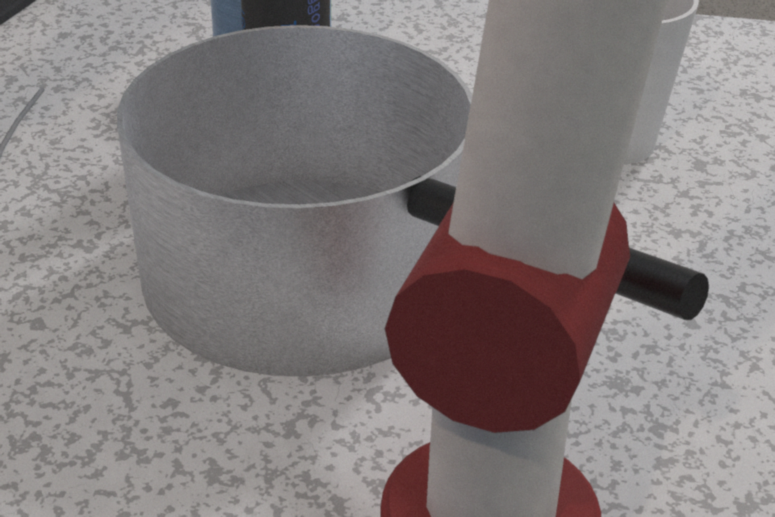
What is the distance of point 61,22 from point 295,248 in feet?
1.594

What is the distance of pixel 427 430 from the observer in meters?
0.690

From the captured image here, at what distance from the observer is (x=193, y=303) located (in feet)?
2.329

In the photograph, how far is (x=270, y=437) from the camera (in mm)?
683

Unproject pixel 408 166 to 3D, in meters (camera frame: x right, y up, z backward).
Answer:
(0.014, 0.059, -0.835)

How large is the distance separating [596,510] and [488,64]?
246 millimetres

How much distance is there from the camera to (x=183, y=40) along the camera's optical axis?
3.402ft

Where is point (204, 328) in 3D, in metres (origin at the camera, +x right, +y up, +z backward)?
(-0.100, -0.038, -0.717)

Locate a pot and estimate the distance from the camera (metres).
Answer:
(303, 149), 0.858 metres

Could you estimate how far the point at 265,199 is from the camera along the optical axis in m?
0.852

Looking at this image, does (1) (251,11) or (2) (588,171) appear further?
(1) (251,11)

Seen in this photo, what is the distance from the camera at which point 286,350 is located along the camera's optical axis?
0.710m

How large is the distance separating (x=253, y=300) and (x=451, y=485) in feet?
0.577

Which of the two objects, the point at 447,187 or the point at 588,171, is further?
the point at 447,187

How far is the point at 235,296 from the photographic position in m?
0.691

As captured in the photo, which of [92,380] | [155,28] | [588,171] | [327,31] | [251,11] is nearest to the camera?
[588,171]

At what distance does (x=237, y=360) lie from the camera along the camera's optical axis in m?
0.721

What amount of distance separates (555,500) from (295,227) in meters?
0.189
